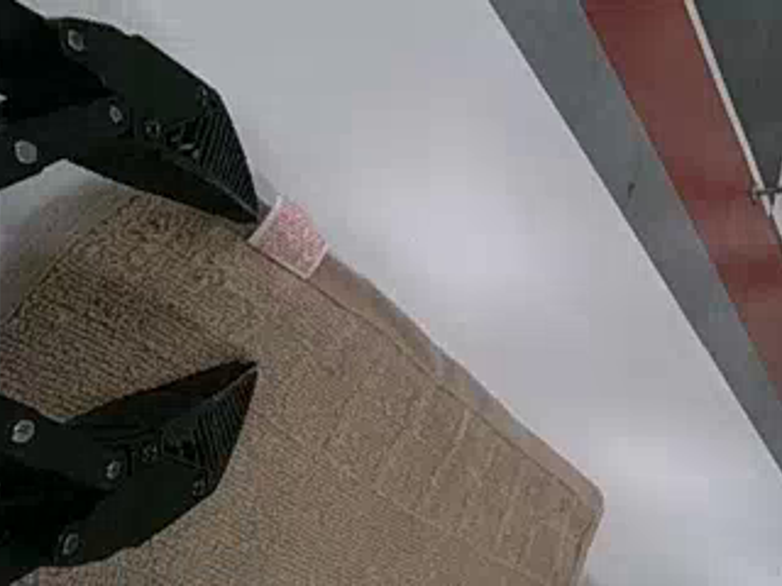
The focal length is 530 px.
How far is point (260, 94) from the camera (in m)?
0.206
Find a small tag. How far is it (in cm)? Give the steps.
Location: (292, 235)
Edge pixels: (265, 218), (321, 259)
Span in pixels = √((321 - 265)² + (259 - 218)²) = 69 px
Actual span ≈ 2.6 cm
Depth = focal length · actual span / span in pixels = 530 · 2.6 / 69 = 20.0 cm
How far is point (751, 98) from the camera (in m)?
3.090
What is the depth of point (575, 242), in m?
0.348
